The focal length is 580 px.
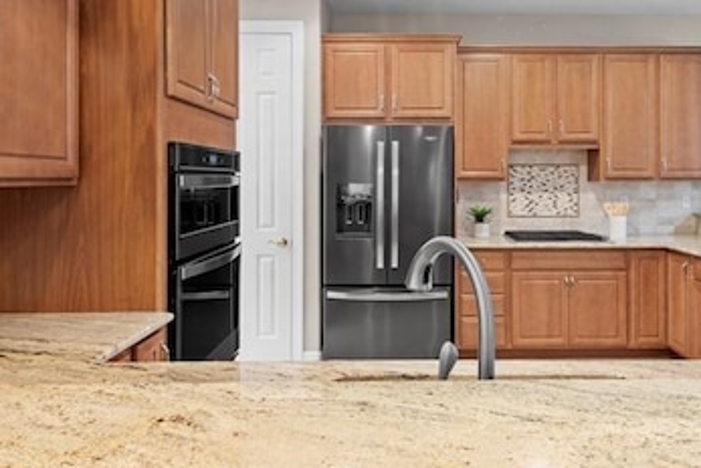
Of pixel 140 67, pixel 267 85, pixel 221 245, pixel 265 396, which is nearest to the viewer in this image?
pixel 265 396

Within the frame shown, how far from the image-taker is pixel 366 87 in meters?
3.94

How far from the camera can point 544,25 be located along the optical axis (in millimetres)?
4504

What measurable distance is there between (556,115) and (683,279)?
1.41m

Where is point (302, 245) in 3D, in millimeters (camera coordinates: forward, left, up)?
(3972, 314, -58)

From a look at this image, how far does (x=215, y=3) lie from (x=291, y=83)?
1.54 meters

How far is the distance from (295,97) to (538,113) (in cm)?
176

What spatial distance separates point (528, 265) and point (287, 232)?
1637mm

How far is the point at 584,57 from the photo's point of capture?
4.04 meters

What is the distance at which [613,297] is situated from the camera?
388 centimetres

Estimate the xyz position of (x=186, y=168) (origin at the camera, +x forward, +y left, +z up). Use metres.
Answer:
(2.10, 0.57, 0.24)

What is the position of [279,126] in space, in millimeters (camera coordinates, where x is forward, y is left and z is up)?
(3943, 472, 746)

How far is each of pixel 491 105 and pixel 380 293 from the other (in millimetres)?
1591

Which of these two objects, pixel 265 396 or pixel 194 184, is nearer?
pixel 265 396

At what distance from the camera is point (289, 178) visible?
3.95 m

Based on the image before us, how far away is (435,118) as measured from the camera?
12.9ft

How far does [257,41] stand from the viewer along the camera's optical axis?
153 inches

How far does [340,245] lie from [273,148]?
31.7 inches

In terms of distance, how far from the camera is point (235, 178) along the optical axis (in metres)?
2.66

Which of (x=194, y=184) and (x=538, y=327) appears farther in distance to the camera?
(x=538, y=327)

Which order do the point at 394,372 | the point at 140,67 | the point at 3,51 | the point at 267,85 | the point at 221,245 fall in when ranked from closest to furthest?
the point at 394,372 → the point at 3,51 → the point at 140,67 → the point at 221,245 → the point at 267,85

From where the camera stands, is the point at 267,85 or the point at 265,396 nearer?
the point at 265,396

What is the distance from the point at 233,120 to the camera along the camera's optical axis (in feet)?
9.17
